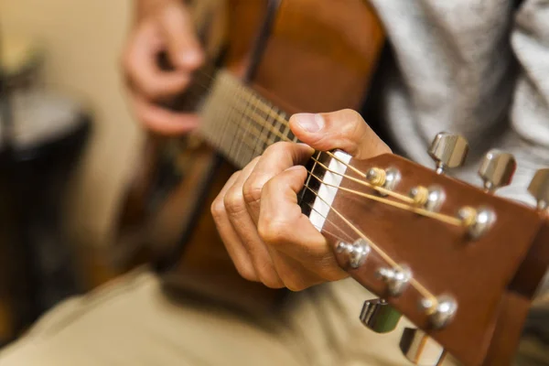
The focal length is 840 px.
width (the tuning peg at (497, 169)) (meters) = 0.019
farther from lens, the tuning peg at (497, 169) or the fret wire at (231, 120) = fret wire
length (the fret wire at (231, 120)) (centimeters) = 5.5
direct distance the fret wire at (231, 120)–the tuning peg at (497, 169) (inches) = 11.0
